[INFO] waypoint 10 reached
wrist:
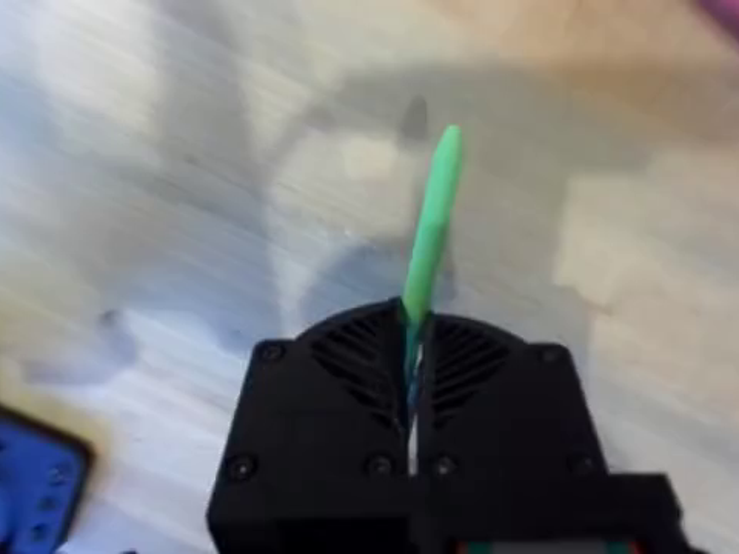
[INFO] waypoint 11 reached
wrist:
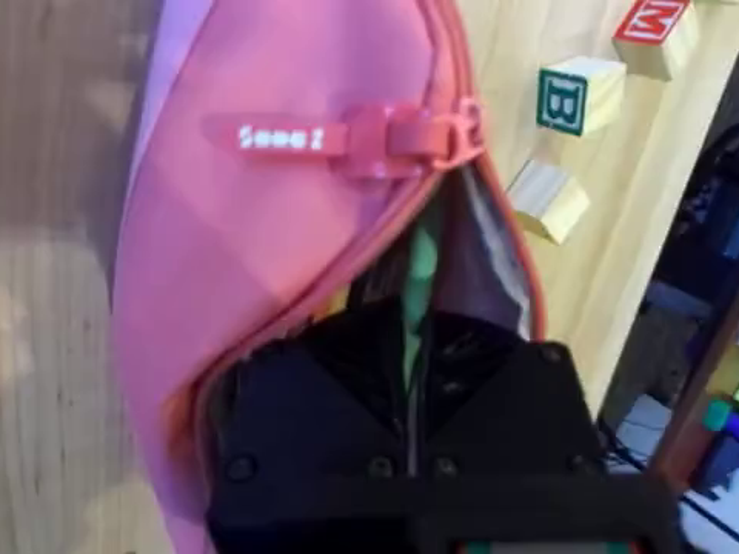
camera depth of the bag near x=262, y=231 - 166 mm
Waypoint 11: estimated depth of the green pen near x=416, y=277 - 171 mm
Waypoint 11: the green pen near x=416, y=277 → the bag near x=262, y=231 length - 48 mm
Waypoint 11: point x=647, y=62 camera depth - 296 mm
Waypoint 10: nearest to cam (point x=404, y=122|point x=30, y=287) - Point x=404, y=122
